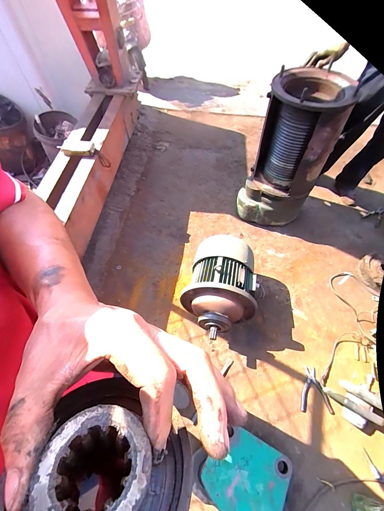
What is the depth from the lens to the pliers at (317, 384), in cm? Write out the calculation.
Edge pixels: (306, 366), (306, 412)
Physical span parallel to the image plane ≈ 21.4 cm
Span in the image = 412 - 366 = 46 px
Focal length ≈ 240 px
Depth = focal length * physical span / span in the image = 240 * 21.4 / 46 = 111.7 cm
